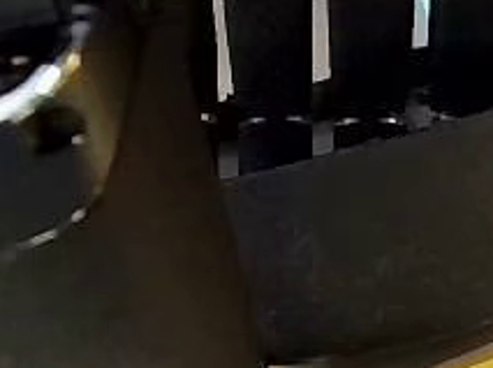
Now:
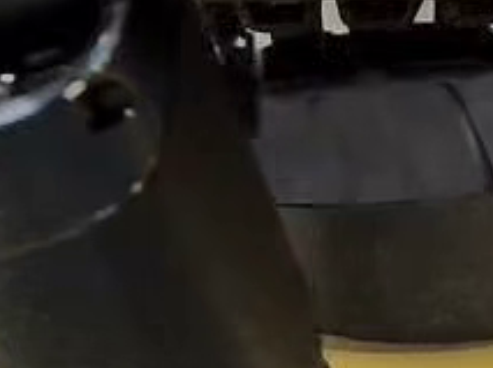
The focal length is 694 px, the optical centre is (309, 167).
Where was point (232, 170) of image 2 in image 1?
on the gripper
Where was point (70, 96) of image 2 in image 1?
moved
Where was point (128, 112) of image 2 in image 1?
on the gripper
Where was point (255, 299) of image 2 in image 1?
on the gripper
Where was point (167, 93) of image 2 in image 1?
on the gripper
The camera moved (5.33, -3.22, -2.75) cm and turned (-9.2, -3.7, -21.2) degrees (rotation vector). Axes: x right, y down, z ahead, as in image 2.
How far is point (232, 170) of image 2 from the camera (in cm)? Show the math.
In image 1: it moves with the camera, so can't triangulate
Depth by eye: about 7.4 cm
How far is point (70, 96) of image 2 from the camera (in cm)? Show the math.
In image 1: it moved, so can't triangulate
Depth by eye: about 6.0 cm
